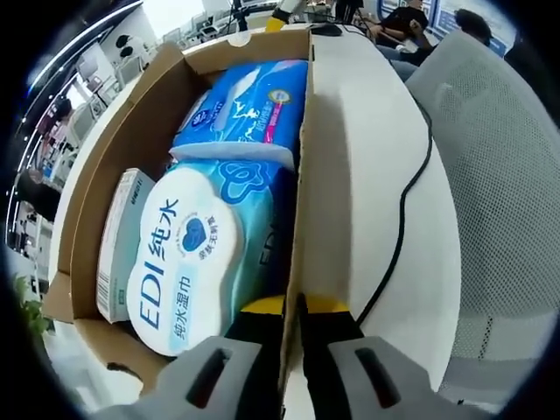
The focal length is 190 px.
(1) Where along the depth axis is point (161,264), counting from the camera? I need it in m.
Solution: around 0.077 meters
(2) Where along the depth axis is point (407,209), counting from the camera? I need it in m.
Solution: around 0.133 meters
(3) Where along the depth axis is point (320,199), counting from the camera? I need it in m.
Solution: around 0.144 meters
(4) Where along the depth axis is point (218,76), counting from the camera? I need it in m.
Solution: around 0.172 meters
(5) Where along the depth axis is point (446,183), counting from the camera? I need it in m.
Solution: around 0.135 meters
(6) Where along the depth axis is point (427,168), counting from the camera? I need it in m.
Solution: around 0.143 meters
